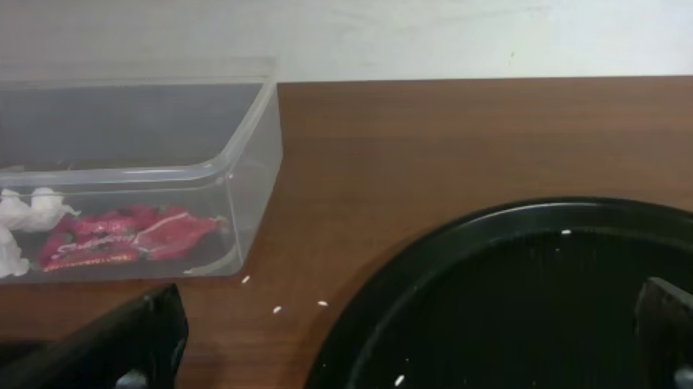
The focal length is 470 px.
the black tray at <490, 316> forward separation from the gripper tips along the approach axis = 14.2 cm
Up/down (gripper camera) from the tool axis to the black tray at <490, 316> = down
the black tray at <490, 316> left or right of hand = right
